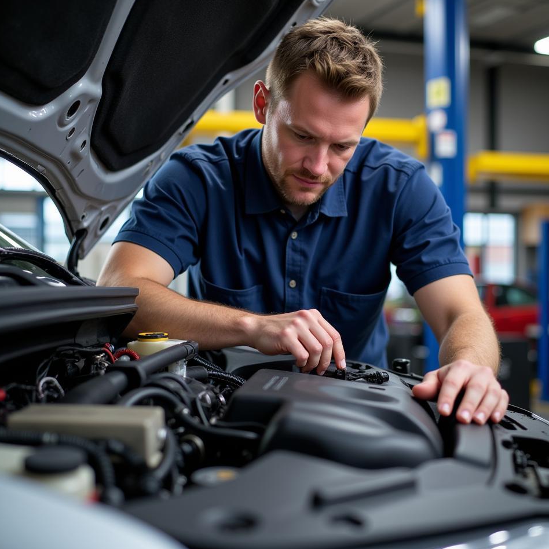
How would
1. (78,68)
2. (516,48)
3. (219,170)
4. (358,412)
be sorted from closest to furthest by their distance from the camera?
(358,412), (78,68), (219,170), (516,48)

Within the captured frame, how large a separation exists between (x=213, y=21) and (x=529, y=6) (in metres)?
6.77

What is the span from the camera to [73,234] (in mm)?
1505

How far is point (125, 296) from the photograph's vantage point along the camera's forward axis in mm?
977

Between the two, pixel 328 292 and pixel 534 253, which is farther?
pixel 534 253

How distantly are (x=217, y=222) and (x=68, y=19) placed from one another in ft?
2.25

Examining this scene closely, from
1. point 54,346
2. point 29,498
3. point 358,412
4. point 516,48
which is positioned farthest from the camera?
point 516,48

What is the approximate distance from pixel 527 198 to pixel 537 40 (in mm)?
2496

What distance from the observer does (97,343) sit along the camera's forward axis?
3.45 ft

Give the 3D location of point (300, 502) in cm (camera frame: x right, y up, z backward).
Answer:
(2, -19, -49)

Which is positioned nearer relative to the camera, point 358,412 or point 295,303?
point 358,412

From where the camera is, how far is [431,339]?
9.99ft

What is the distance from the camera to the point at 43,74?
104 centimetres

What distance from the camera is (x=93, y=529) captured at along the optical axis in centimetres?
40

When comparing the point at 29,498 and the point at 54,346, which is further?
the point at 54,346

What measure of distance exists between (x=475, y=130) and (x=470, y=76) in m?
0.83

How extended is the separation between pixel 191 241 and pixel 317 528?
115 cm

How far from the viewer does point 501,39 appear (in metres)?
7.88

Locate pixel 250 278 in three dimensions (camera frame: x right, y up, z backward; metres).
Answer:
(-0.06, -0.01, -1.56)

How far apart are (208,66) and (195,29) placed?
150mm

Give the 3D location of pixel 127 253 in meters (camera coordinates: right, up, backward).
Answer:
(-0.37, 0.05, -1.45)

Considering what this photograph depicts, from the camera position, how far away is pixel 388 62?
26.5 ft

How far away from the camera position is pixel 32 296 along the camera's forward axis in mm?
670
